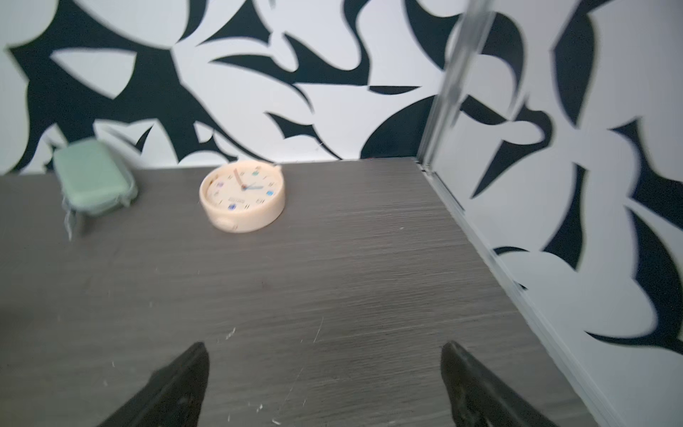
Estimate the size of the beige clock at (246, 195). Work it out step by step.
Physical span ~ 11.1 cm
Opposite edges: (202, 204), (284, 188)
Span in pixels = sqrt((284 - 202)**2 + (204 - 188)**2) = 84 px
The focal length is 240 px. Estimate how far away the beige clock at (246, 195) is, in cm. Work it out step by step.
Distance = focal length * physical span / span in pixels = 240 * 11.1 / 84 = 31.7 cm
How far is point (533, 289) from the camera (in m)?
0.332
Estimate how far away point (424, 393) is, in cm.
21.7
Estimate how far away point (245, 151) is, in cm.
49.7
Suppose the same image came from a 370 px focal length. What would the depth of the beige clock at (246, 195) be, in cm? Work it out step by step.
Distance = focal length * physical span / span in pixels = 370 * 11.1 / 84 = 48.9 cm
